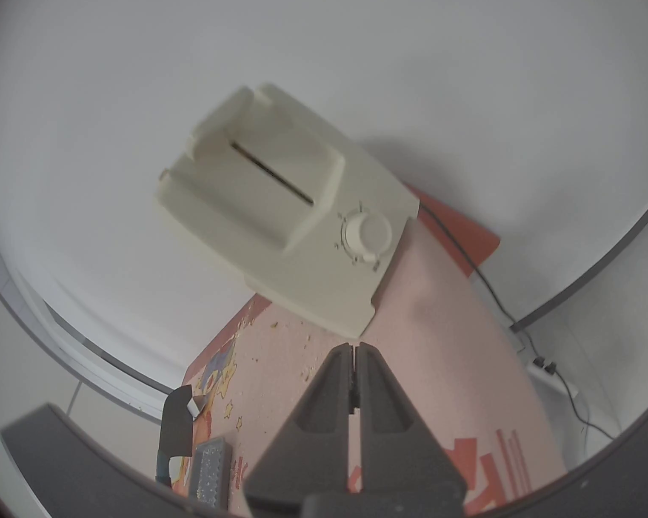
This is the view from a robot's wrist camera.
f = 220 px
How far off is the point at (329, 283) from whoever took this picture? (Unit: centimetres)
Answer:
14.1 centimeters.
Give the depth of the point at (215, 260) relative to the camera. (Unit: centimetres)
Answer:
12.6 centimeters.
Work out which of the point at (505, 244) and the point at (306, 360) is closer to the camera.
Answer:
The point at (306, 360).
Hey, which is nearer the camera, the point at (501, 184) or the point at (277, 133)?
Answer:
The point at (277, 133).
In this photo, does the point at (249, 99) lie less than 17 centimeters from the point the shot was taken from? Return a boolean.
Answer:
True
In the actual world, the point at (215, 260) is how far from the point at (505, 244)? (Unit: centimetres)
Answer:
47.7 centimeters.
